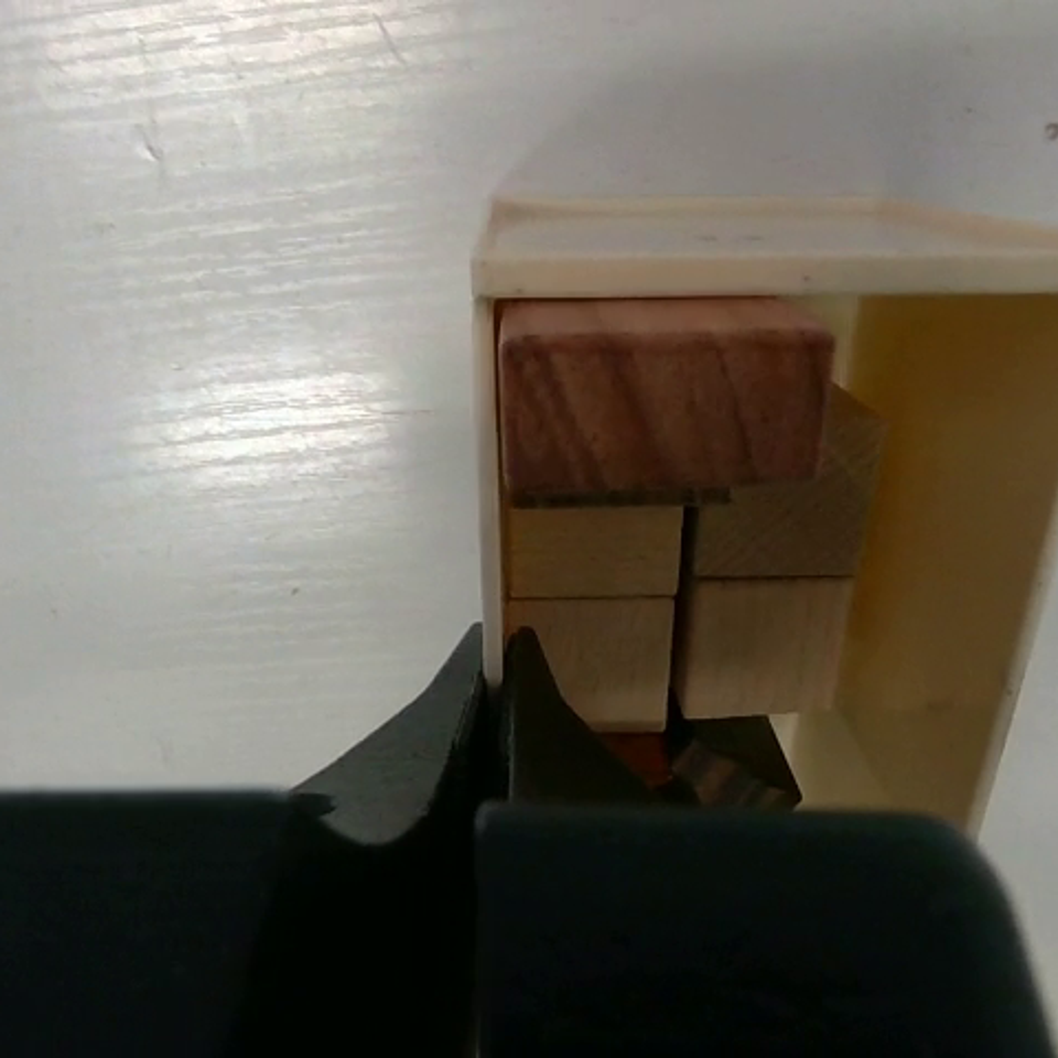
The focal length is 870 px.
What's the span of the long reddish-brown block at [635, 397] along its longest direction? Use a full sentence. At full length, the long reddish-brown block at [635, 397] measures close to 3.7 cm.
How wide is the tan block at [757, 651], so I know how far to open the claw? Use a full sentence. The tan block at [757, 651] is approximately 2.8 cm in width.
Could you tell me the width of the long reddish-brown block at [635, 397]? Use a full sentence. The true width of the long reddish-brown block at [635, 397] is 2.2 cm.
